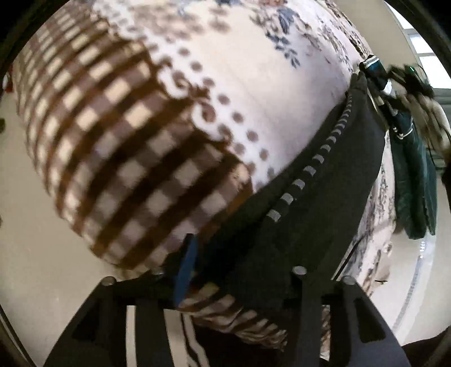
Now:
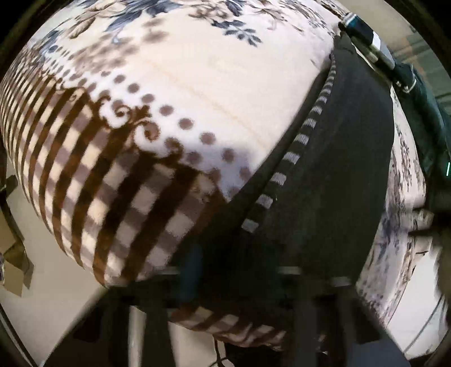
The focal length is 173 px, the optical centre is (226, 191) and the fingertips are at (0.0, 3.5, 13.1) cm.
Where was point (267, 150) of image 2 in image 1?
[288, 160]
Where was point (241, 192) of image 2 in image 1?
[267, 188]
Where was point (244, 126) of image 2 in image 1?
[278, 134]
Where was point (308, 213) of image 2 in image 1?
[310, 222]
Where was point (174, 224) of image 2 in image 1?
[210, 203]
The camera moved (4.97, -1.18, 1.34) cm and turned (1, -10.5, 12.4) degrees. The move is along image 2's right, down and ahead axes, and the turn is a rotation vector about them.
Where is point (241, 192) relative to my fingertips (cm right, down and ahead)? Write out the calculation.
Match in image 1: (267, 188)
Lens distortion: small
Corrected for the turn = (267, 188) rotated by (-1, 10.5, -12.4) degrees = (301, 178)
Parallax in x = 301 - 241 = 60 px
Pixels from centre = 301 - 226 = 75 px
Depth = (focal length * move right - pixels from centre * move ahead) / parallax = (173 * 4.97 - 75 * 1.34) / 60 = (859.81 - 100.5) / 60 = 759.31 / 60 = 12.7 cm
Right of the camera = (x - centre x) * depth / focal length = (241 - 226) * 12.7 / 173 = 1.1 cm
Down from the camera = (y - centre y) * depth / focal length = (192 - 191) * 12.7 / 173 = 0.1 cm
Offset = (right, down, depth) - fingertips = (1.1, 0.1, 12.7) - (0.0, 3.5, 13.1) = (1.1, -3.4, -0.4) cm
Between the fingers? no
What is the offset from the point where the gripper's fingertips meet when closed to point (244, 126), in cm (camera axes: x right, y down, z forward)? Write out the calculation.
Match in image 1: (278, 134)
Lens distortion: small
Corrected for the turn = (278, 134) rotated by (-1, 10.5, -12.4) degrees = (300, 120)
Parallax in x = 300 - 244 = 56 px
Pixels from centre = 300 - 226 = 74 px
Depth = (focal length * move right - pixels from centre * move ahead) / parallax = (173 * 4.97 - 74 * 1.34) / 56 = (859.81 - 99.16) / 56 = 760.65 / 56 = 13.6 cm
Right of the camera ≈ 1.5 cm
Down from the camera ≈ -5.4 cm
Offset = (right, down, depth) - fingertips = (1.5, -5.4, 13.6) - (0.0, 3.5, 13.1) = (1.5, -8.9, 0.5) cm
Between the fingers? no
